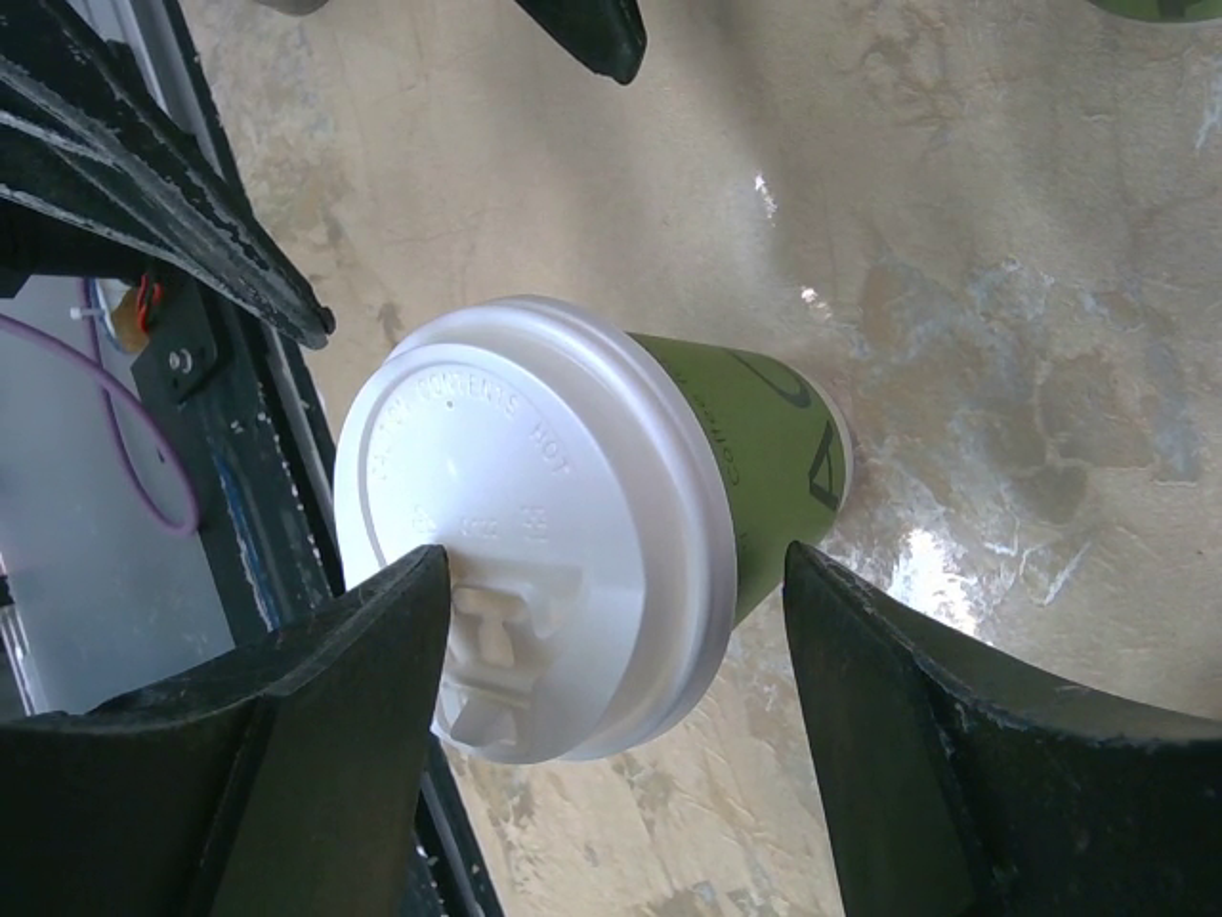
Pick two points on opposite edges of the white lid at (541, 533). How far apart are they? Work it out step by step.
True span: about 8.3 cm
Endpoints: (419, 332), (661, 730)
Span in the image = sqrt((661 - 419)^2 + (730 - 332)^2) = 466 px
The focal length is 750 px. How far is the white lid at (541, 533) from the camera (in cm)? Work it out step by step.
Depth = focal length * true span / span in the image = 750 * 8.3 / 466 = 13.4 cm
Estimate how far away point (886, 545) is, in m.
0.21
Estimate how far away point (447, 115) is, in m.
0.29
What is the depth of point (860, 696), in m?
0.10
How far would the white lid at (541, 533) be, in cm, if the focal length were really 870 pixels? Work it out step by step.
Depth = focal length * true span / span in the image = 870 * 8.3 / 466 = 15.5 cm
